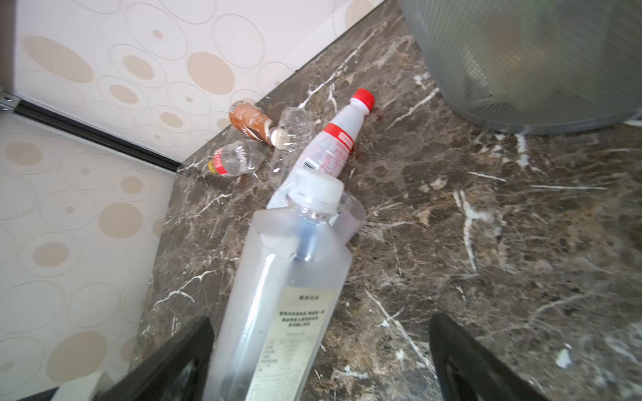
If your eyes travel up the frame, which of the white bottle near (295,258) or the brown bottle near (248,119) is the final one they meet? The brown bottle.
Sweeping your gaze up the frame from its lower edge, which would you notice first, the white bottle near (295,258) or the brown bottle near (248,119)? The white bottle.
